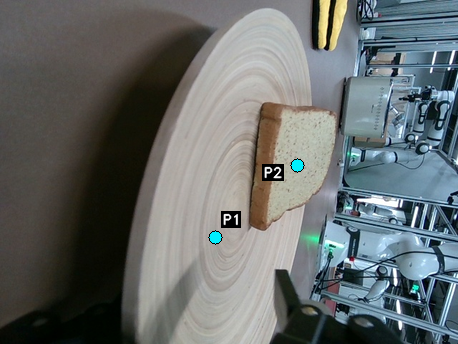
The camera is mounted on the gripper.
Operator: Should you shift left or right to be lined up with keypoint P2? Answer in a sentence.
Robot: That's right.
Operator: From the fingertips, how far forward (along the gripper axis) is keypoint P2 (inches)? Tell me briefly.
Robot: Roughly 4.7 in ahead of the tips.
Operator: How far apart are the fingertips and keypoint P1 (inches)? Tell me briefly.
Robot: Estimated at 1.6 in.
